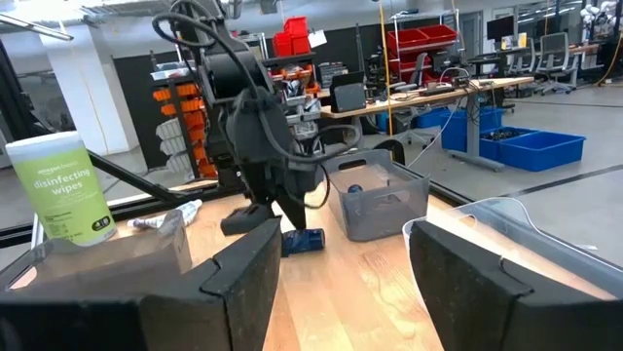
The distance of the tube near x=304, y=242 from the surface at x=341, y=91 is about 6.3 feet.
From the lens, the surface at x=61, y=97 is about 12.2 feet away.
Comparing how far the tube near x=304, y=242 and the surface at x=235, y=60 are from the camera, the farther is the tube near x=304, y=242.
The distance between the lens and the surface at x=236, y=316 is 0.2 feet.
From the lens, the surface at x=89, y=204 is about 2.0 feet away.
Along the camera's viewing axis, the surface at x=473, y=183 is 8.3 feet out.
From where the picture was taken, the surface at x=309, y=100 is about 7.6 feet away.
